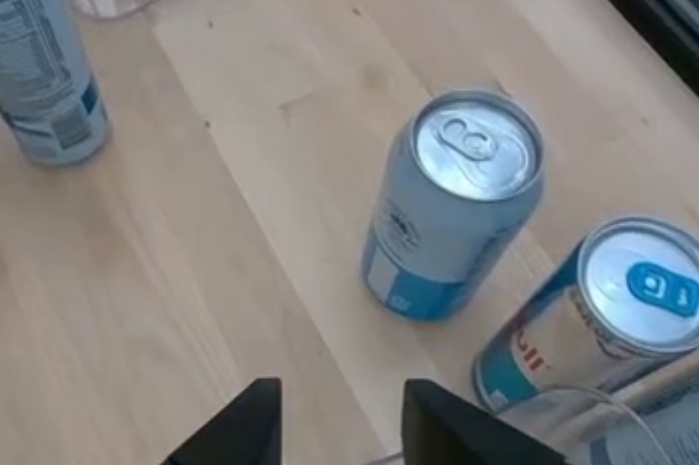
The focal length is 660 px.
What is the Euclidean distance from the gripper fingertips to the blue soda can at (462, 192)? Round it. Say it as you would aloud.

Sixteen centimetres.

